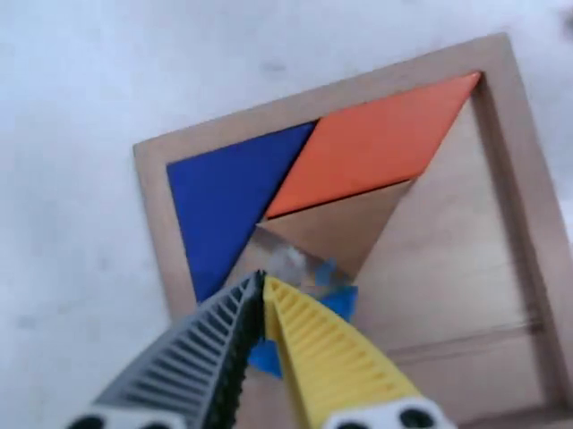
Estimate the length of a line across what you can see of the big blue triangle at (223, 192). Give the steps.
Physical size: about 3.3 cm
Edge pixels: (173, 163), (261, 215)
Size in pixels = sqrt((261 - 173)^2 + (215 - 163)^2) = 102 px
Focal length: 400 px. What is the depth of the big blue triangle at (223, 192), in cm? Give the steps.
Depth = focal length * physical size / size in pixels = 400 * 3.3 / 102 = 12.9 cm
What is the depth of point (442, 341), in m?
0.12
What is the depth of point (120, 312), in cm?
13.9
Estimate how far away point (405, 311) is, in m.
0.13
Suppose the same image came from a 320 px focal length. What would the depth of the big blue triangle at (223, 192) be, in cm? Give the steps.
Depth = focal length * physical size / size in pixels = 320 * 3.3 / 102 = 10.4 cm
